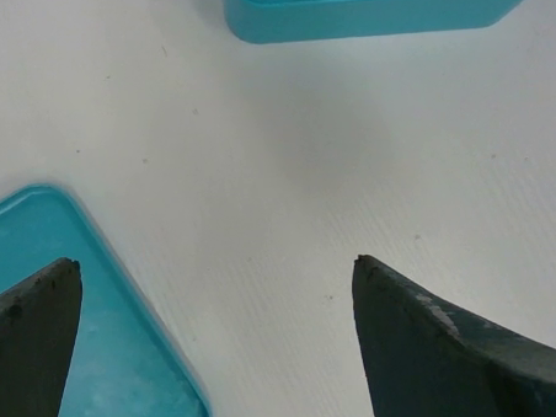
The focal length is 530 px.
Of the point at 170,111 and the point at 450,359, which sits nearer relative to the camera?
the point at 450,359

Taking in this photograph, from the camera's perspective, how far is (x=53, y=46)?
1.041ft

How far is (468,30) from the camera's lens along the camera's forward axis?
0.346 metres

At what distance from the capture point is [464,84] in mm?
342

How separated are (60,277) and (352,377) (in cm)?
23.2

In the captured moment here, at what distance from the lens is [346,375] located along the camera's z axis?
0.319 metres

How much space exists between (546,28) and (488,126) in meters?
0.075

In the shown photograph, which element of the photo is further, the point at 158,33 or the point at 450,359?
the point at 158,33

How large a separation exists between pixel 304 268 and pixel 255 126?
0.300ft

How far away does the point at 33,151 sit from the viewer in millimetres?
311

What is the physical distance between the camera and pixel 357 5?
29.0 cm

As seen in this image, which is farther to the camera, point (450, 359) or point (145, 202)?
point (145, 202)

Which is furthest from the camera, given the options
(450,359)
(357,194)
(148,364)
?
(357,194)

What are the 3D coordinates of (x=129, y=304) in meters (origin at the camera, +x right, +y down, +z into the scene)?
(-0.088, 0.057, 0.308)

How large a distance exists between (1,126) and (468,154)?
28.7 centimetres

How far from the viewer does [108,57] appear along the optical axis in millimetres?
321

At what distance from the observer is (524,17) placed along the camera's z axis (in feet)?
1.151

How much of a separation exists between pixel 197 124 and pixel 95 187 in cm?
7.3

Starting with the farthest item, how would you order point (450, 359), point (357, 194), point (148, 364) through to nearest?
point (357, 194), point (148, 364), point (450, 359)

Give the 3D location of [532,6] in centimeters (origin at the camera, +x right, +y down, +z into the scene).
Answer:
(16.0, -12.8, 35.2)

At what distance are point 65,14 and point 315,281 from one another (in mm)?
227

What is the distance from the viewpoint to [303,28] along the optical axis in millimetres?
315

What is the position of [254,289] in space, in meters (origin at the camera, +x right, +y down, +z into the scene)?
(-0.015, 0.048, 0.318)
